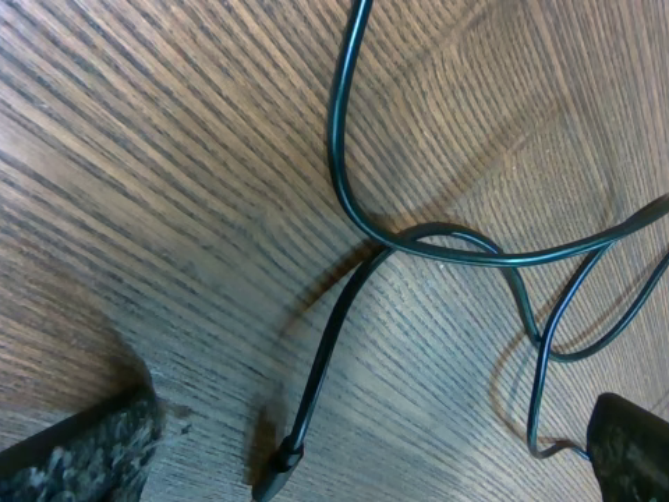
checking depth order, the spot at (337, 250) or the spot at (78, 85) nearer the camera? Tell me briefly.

The spot at (78, 85) is in front.

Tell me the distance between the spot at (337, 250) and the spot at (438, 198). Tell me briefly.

I'd say 3.0 cm.

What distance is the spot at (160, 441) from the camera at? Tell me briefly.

10.9 cm.

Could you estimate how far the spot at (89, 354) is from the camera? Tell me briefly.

I'd estimate 9.3 cm.

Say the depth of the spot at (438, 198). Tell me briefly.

I'd say 11.5 cm.

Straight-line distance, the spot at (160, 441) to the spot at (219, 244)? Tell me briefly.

5.0 cm or so.

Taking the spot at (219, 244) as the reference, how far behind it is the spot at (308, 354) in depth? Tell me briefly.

Approximately 2.2 cm.

